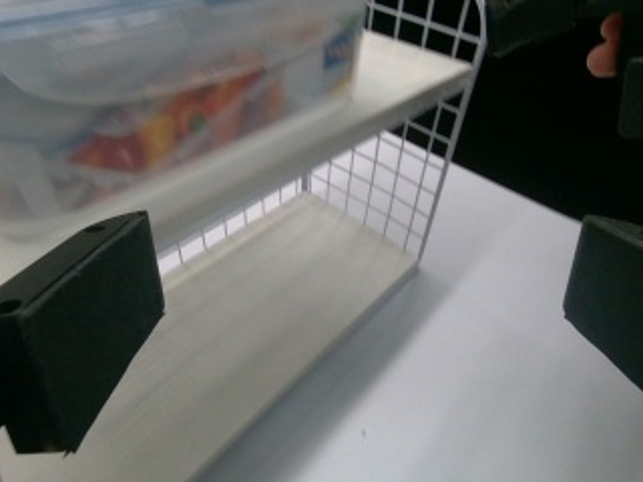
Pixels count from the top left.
Of the blue-lidded container at (x=109, y=91) and the point at (x=617, y=458), the one in front from the camera's view is the blue-lidded container at (x=109, y=91).
Along the camera's viewing axis, the point at (x=330, y=181) is 521 millimeters out.
In terms of distance to the camera, between the point at (x=348, y=264) and the point at (x=553, y=410) the larger belongs to the point at (x=348, y=264).
Depth comparison of the point at (x=459, y=260) and the point at (x=216, y=111): the farther is the point at (x=459, y=260).
In camera coordinates, the point at (x=274, y=286) has a depth of 383 millimeters.
The vector from the point at (x=348, y=264) to the blue-lidded container at (x=109, y=91) has a length of 299 millimeters.
A string stretched from the point at (x=330, y=181) to the point at (x=274, y=286) would measure 184 millimeters.
The direct distance between the point at (x=617, y=458) and the point at (x=553, y=410) works out to 49 millimeters.
